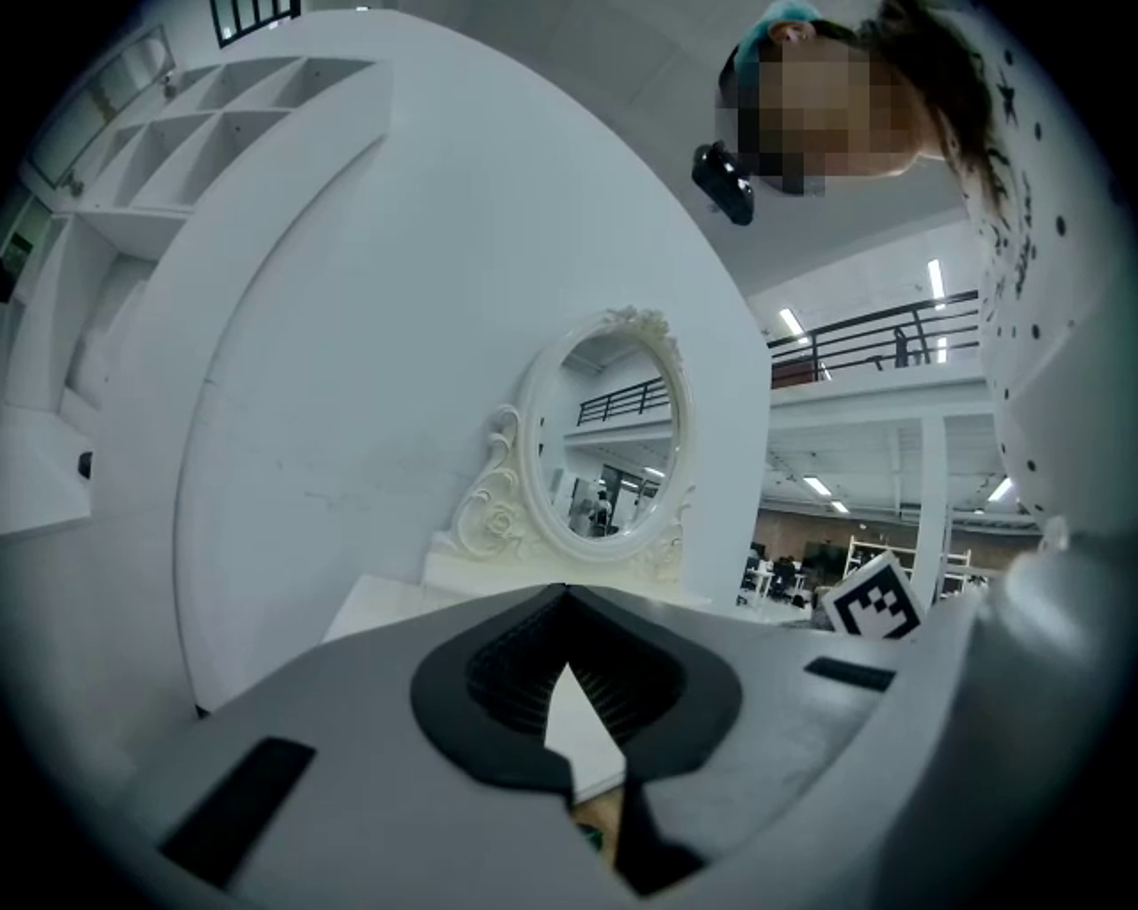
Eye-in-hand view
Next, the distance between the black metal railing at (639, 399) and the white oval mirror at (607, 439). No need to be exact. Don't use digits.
Seven inches.
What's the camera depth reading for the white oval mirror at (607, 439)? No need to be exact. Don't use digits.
Twenty-eight inches.
